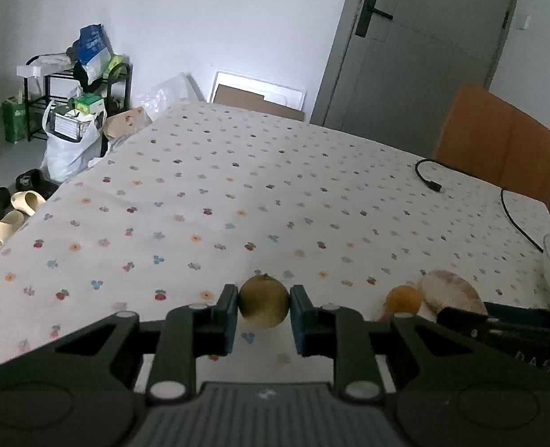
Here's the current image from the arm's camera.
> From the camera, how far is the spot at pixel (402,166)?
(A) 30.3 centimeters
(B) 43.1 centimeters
(B)
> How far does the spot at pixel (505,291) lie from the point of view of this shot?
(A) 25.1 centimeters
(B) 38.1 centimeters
(A)
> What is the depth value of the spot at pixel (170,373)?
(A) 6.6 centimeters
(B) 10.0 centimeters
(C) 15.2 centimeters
(A)
